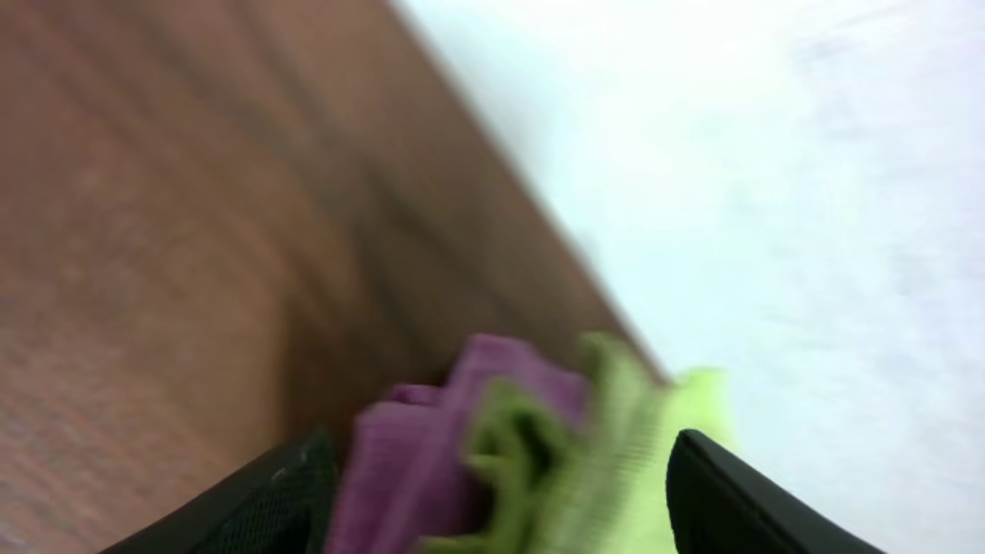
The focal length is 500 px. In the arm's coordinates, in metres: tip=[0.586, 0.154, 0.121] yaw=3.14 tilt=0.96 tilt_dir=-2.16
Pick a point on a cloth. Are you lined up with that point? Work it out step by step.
Cloth: pixel (411, 493)
Where the gripper would land if it went straight down: (288, 439)
Offset right in the picture ≈ 0.029 m
Offset up in the picture ≈ -0.016 m
Picture right, in the arm's axes = (cos(yaw), sin(yaw)) = (cos(3.14), sin(3.14)) = (-1.000, 0.002)
Picture up, in the arm's axes = (-sin(yaw), cos(yaw)) = (-0.002, -1.000)
Move = offset right × picture right + offset up × picture up = 0.029 × (-1.000, 0.002) + (-0.016) × (-0.002, -1.000) = (-0.029, 0.016) m
New position = tip + move = (0.586, 0.154) + (-0.029, 0.016) = (0.557, 0.170) m
Length of the move = √((-0.029)² + 0.016²) = 0.033 m
Lined up (within 0.02 m)? 0.033 ≥ 0.02, so no
